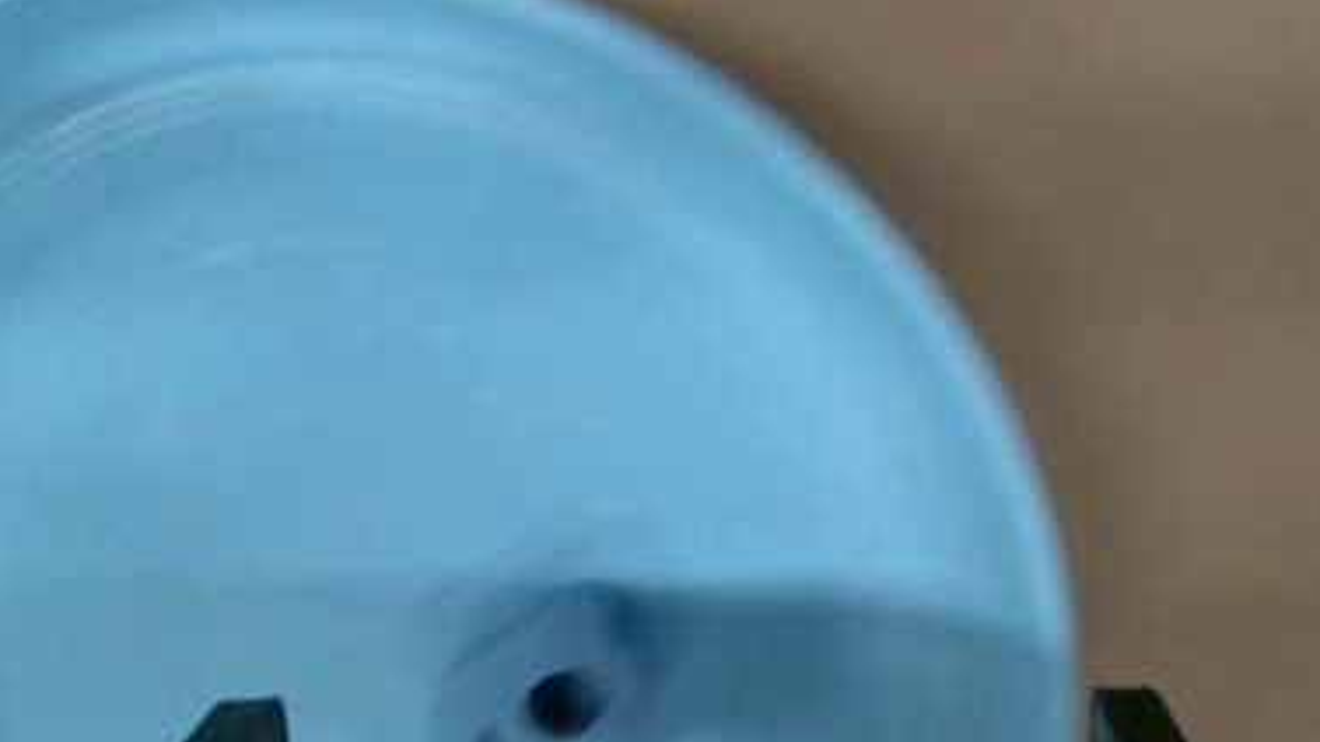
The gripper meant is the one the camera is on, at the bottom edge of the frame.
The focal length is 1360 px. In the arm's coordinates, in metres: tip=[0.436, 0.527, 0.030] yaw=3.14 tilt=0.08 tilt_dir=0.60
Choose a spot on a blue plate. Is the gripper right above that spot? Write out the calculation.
Blue plate: pixel (82, 323)
Where the gripper would land: (714, 629)
Gap right in the picture ≈ -0.086 m
Gap up in the picture ≈ 0.042 m
Picture right, in the arm's axes = (cos(yaw), sin(yaw)) = (cos(3.14), sin(3.14)) = (-1.000, 0.002)
Picture up, in the arm's axes = (-sin(yaw), cos(yaw)) = (-0.002, -1.000)
Move = gap right × picture right + gap up × picture up = -0.086 × (-1.000, 0.002) + 0.042 × (-0.002, -1.000) = (0.086, -0.042) m
New position = tip + move = (0.436, 0.527) + (0.086, -0.042) = (0.522, 0.485) m
Length of the move = √(0.086² + (-0.042)²) = 0.096 m
Lined up (within 0.02 m)? 0.096 ≥ 0.02, so no
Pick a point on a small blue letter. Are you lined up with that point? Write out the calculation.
Small blue letter: pixel (540, 691)
Where the gripper would land: (714, 629)
Gap right in the picture ≈ -0.024 m
Gap up in the picture ≈ -0.008 m
Picture right, in the arm's axes = (cos(yaw), sin(yaw)) = (cos(3.14), sin(3.14)) = (-1.000, 0.002)
Picture up, in the arm's axes = (-sin(yaw), cos(yaw)) = (-0.002, -1.000)
Move = gap right × picture right + gap up × picture up = -0.024 × (-1.000, 0.002) + (-0.008) × (-0.002, -1.000) = (0.024, 0.008) m
New position = tip + move = (0.436, 0.527) + (0.024, 0.008) = (0.460, 0.535) m
Length of the move = √(0.024² + 0.008²) = 0.025 m
Lined up (within 0.02 m)? 0.025 ≥ 0.02, so no
